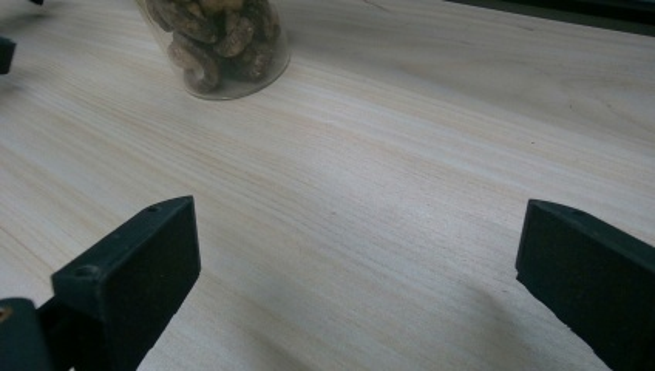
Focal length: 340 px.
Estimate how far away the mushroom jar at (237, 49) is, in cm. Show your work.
True size ≈ 6.2 cm
Endpoints: (162, 49), (288, 49)
Size in pixels = 288 − 162 = 126 px
Depth = focal length × true size / size in pixels = 340 × 6.2 / 126 = 16.7 cm
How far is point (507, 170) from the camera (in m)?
0.133
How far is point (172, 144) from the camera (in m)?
0.160
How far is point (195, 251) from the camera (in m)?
0.081
